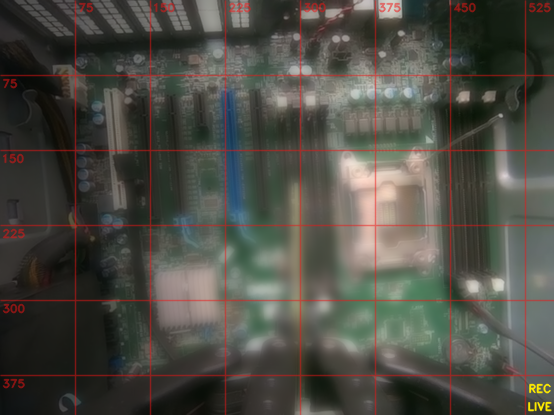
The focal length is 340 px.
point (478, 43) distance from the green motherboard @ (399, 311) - 222 mm
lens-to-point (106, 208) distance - 250 mm
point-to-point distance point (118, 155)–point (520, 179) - 291 mm
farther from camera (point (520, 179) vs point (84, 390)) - point (520, 179)
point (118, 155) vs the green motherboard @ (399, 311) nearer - point (118, 155)
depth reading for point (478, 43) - 267 mm
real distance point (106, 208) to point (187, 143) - 76 mm
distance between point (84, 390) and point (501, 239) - 313 mm
